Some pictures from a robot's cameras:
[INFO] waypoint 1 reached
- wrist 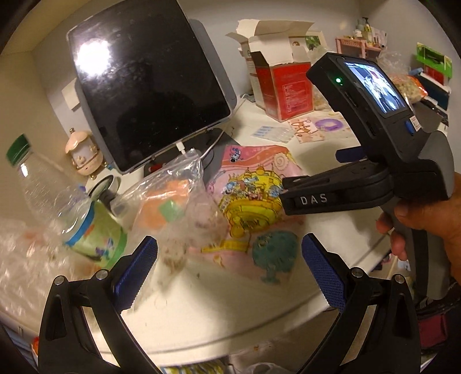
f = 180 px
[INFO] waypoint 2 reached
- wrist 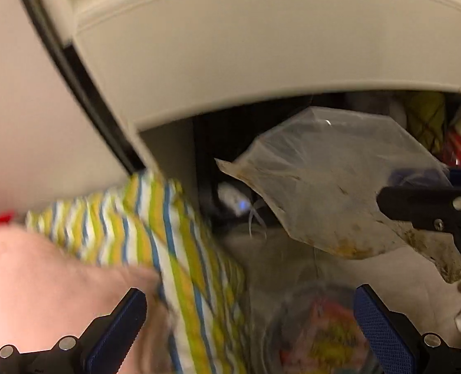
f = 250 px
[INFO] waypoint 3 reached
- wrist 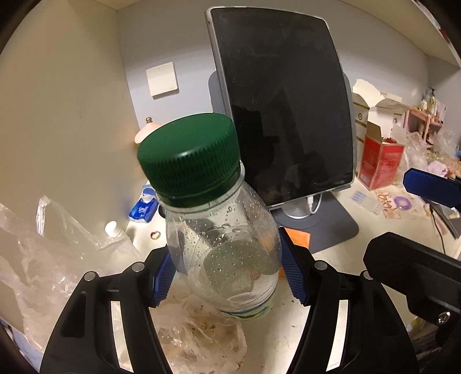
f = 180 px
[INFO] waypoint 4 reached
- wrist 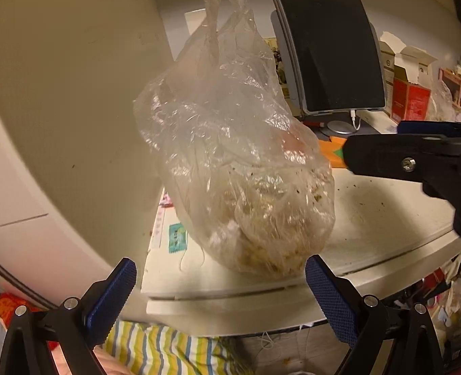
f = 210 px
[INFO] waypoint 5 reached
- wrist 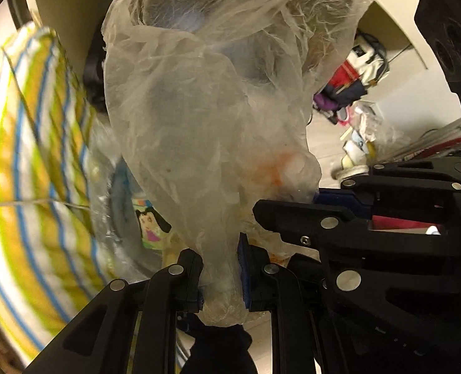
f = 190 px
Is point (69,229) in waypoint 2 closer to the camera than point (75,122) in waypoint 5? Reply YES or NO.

NO

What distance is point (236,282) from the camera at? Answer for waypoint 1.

16.6 cm

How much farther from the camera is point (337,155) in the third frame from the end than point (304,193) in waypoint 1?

13.8 cm

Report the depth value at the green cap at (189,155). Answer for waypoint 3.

4.1 cm

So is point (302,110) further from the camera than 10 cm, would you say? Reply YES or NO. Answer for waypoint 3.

YES

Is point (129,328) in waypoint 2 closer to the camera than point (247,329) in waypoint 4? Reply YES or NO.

YES

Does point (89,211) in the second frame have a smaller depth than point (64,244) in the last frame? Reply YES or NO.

NO

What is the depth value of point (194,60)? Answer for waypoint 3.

40.1 cm

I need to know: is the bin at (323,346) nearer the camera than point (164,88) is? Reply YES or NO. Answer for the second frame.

NO

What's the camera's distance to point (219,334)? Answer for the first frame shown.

13.1 cm

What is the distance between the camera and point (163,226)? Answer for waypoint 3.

35.2 cm

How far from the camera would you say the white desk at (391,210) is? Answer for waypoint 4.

23.6 cm

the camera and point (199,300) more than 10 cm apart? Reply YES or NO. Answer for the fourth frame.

YES

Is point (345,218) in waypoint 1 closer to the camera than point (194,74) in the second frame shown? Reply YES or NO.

YES

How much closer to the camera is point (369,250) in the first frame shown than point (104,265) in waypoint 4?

2.8 cm

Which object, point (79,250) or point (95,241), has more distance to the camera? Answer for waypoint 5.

point (95,241)

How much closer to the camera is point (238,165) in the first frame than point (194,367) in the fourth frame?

8.9 cm

